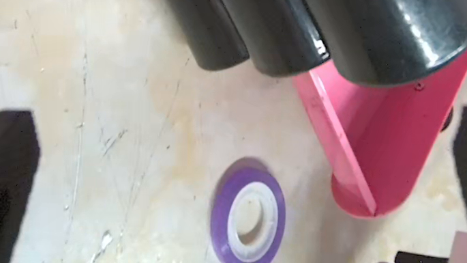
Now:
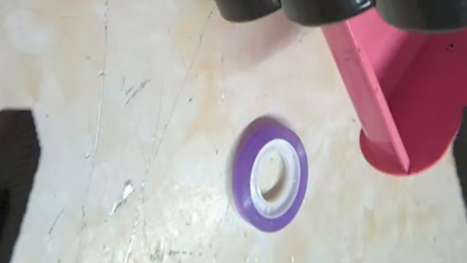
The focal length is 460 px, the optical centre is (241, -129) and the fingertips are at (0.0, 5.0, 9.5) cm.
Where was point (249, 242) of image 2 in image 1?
out of view
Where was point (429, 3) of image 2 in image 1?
[377, 61]
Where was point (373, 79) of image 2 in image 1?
[338, 126]
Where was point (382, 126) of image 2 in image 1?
[348, 170]
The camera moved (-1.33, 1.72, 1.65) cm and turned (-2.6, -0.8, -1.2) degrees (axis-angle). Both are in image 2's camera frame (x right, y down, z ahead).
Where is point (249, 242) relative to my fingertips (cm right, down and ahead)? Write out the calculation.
In image 1: out of view, so can't triangulate
Estimated depth ~ 27.0 cm
Right of the camera ~ 0.4 cm
Down from the camera ~ 20.4 cm
From the fingertips = (right, down, depth) - fingertips = (0.4, 20.4, 27.0) - (0.0, 5.0, 9.5) = (0.4, 15.4, 17.5) cm
Between the fingers? no
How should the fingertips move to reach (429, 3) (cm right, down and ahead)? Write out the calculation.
In image 1: (377, 61)
Lens distortion: small
Without the rotation = (377, 61) rotated by (2.6, 0.8, 1.2) degrees = (378, 41)
Shift in x = 378 - 429 = -51 px
Pixels from centre = 378 - 241 = 137 px
Depth = (focal length * move right - pixels from centre * move ahead) / shift = (460 * (-1.33) - 137 * 1.65) / (-51) = (-611.8 - 226.05) / (-51) = -837.85 / (-51) = 16.4 cm
Right of the camera ~ 6.7 cm
Down from the camera ~ 4.4 cm
From the fingertips = (right, down, depth) - fingertips = (6.7, 4.4, 16.4) - (0.0, 5.0, 9.5) = (6.7, -0.6, 6.9) cm
Between the fingers? no
